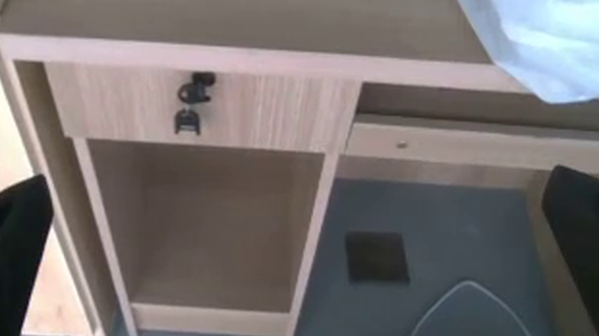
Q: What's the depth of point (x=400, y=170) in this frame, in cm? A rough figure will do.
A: 111 cm
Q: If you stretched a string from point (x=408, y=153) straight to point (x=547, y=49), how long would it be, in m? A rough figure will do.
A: 0.15 m
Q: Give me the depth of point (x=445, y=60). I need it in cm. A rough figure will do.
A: 48 cm
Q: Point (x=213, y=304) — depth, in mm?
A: 843 mm
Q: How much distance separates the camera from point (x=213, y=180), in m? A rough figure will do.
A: 0.97 m
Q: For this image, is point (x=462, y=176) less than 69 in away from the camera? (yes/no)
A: yes
